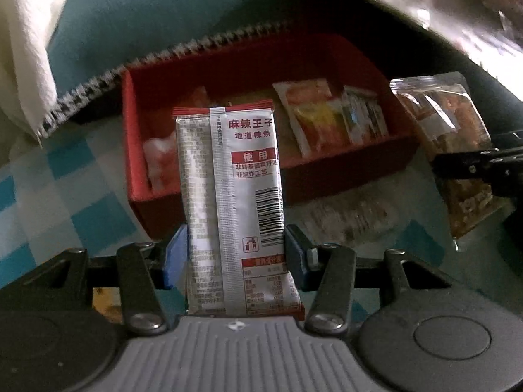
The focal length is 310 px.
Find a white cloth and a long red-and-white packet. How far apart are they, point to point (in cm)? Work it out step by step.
White cloth: at (6, 12), depth: about 20.5 cm
Long red-and-white packet: at (238, 275), depth: about 14.1 cm
Difference in the image plane: about 28.9 cm
Depth difference = 20.5 - 14.1 = 6.4 cm
Distance = sqrt(difference in the image plane^2 + depth difference^2) = sqrt(28.9^2 + 6.4^2) = 29.6 cm
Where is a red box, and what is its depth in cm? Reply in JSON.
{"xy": [232, 70], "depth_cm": 36.1}
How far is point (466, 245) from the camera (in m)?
0.253
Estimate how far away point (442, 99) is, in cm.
19.7
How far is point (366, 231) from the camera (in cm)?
26.0
